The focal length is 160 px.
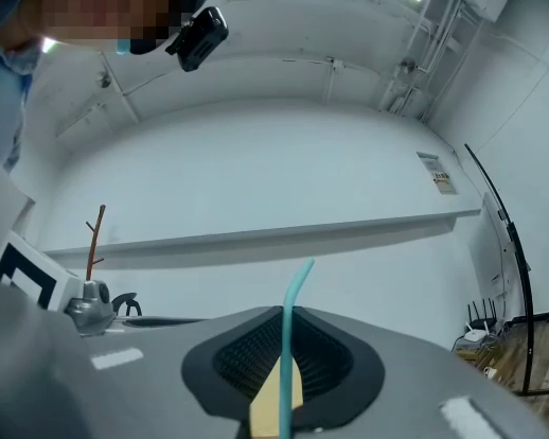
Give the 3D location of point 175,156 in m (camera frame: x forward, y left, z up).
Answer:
(1.252, 0.868, 0.554)

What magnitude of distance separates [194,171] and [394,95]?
2.591m

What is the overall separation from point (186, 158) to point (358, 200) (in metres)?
1.396

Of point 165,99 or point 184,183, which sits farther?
point 165,99

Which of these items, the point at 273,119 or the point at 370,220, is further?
the point at 273,119

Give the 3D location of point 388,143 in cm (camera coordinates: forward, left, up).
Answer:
(134.8, -116.3, 80.8)

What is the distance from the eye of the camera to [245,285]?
37.10 inches

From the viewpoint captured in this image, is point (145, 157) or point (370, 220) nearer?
point (370, 220)

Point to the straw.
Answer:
(287, 353)

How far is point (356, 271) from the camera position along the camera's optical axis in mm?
958

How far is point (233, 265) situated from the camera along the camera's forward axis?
1.003m

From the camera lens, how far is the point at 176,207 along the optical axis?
1.011 m

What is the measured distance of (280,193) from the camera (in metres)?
1.049

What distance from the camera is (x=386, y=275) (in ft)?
3.061

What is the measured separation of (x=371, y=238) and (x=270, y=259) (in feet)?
2.504

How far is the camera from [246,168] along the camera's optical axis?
115.7 centimetres

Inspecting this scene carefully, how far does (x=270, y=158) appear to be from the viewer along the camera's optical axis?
120.0cm

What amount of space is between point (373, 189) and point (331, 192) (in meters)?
0.359
